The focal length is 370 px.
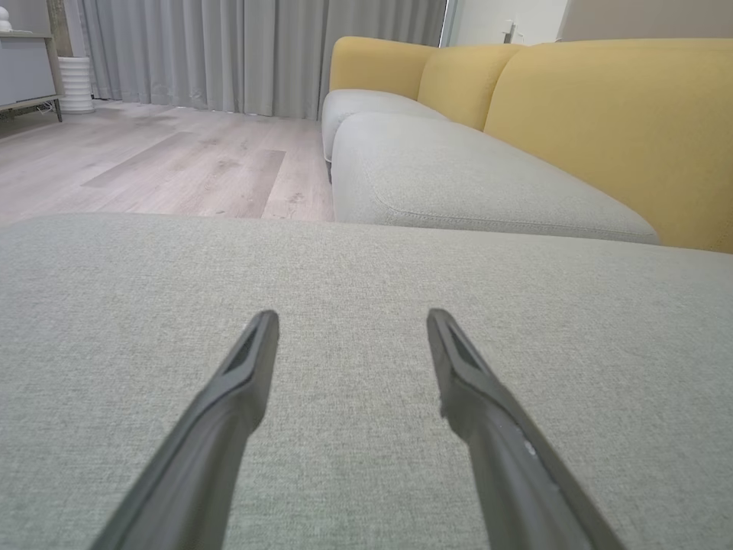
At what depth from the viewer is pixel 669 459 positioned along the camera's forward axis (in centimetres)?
18.4

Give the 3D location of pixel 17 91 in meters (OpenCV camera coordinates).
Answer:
(-1.908, -1.013, 1.914)

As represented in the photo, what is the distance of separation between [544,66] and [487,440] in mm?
1442

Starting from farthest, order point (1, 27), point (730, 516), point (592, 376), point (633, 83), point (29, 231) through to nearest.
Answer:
point (1, 27)
point (633, 83)
point (29, 231)
point (592, 376)
point (730, 516)

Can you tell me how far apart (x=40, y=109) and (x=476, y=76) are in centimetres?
283.4

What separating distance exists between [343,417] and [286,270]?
14.6 centimetres

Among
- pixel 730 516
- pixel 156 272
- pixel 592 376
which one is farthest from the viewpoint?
pixel 156 272

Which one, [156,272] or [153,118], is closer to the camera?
[156,272]

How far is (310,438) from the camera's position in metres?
0.170

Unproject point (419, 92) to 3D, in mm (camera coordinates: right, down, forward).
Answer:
(355, -1233, 2585)

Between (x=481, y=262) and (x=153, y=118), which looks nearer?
(x=481, y=262)

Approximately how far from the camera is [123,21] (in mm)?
2956

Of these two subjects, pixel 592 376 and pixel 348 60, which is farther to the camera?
pixel 348 60

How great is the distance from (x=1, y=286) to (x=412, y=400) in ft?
0.959

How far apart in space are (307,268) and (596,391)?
0.701ft

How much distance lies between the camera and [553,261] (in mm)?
373

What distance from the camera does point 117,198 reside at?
1.332 meters

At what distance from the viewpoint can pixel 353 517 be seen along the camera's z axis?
14.4 centimetres

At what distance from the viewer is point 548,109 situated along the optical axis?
116.4 centimetres

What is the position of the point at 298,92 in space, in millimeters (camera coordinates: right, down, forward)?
(-617, -1633, 3375)

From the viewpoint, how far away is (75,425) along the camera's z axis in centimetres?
15.8

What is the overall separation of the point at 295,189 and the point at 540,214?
3.992ft

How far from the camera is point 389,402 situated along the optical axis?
0.630 ft
